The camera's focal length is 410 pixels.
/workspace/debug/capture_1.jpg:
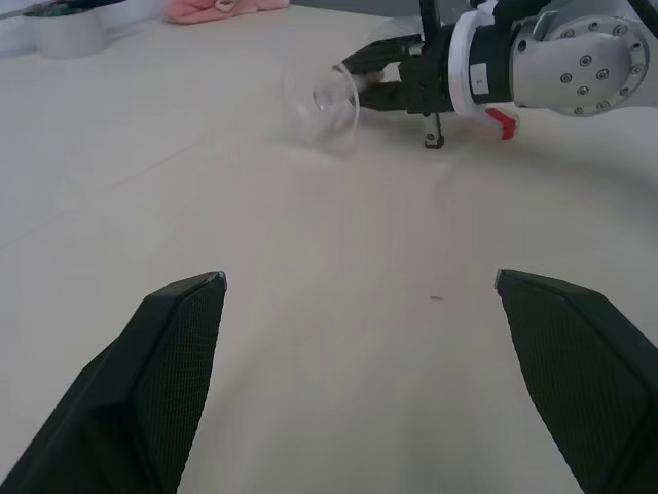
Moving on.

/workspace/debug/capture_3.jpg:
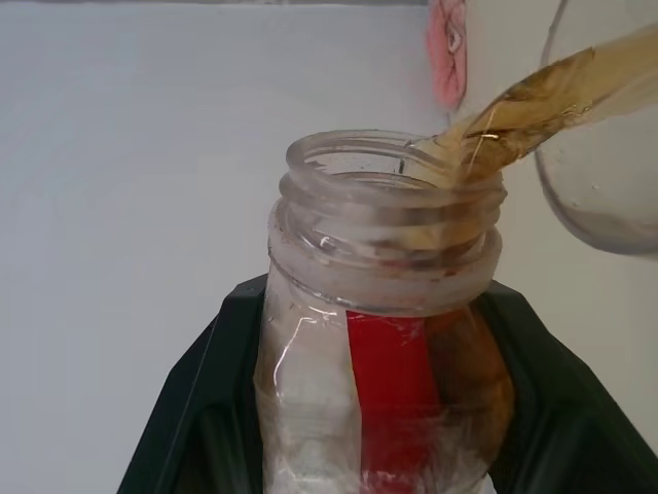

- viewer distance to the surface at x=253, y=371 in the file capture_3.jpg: 0.065 metres.
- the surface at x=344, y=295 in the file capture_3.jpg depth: 0.064 metres.
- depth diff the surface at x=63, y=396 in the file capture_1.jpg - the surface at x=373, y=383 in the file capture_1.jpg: -0.104 metres.
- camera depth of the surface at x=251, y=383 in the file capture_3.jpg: 0.065 metres.
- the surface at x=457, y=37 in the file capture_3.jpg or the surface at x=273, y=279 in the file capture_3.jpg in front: The surface at x=273, y=279 in the file capture_3.jpg.
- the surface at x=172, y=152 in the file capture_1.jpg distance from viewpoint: 0.313 metres.
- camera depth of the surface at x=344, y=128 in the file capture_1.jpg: 0.319 metres.
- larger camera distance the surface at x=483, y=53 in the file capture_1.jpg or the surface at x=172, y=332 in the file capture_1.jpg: The surface at x=483, y=53 in the file capture_1.jpg.
